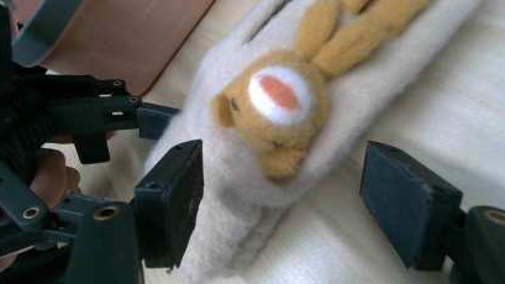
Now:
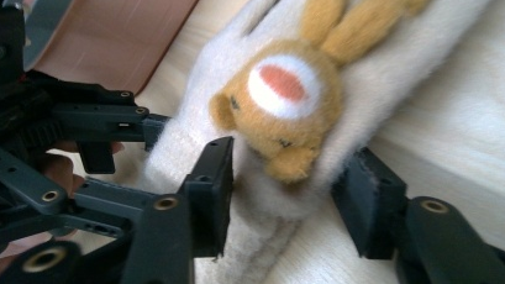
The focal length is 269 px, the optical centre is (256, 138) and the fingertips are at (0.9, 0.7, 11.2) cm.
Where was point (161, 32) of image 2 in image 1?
[171, 33]
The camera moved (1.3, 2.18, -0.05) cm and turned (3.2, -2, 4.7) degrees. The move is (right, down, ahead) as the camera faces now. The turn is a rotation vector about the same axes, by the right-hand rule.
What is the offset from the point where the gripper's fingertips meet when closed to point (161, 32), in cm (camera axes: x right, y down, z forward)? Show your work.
Match in image 1: (171, 33)
Lens distortion: small
With the camera's turn undone = (171, 33) rotated by (-3.2, 2, -4.7) degrees = (175, 58)
Shift in y = 58 - 32 = 26 px
Pixels from centre = 58 - 138 = -80 px
Depth = (focal length × move down - pixels from centre × move ahead) / shift = (269 × 2.18 - (-80) × (-0.05)) / 26 = (586.42 - 4) / 26 = 582.42 / 26 = 22.4 cm
Right of the camera = (x - centre x) × depth / focal length = (161 - 256) × 22.4 / 269 = -7.9 cm
Down from the camera = (y - centre y) × depth / focal length = (32 - 138) × 22.4 / 269 = -8.8 cm
Offset = (right, down, depth) - fingertips = (-7.9, -8.8, 22.4) - (0.9, 0.7, 11.2) = (-8.8, -9.5, 11.2) cm
Would closing now pinch that exact spot? no
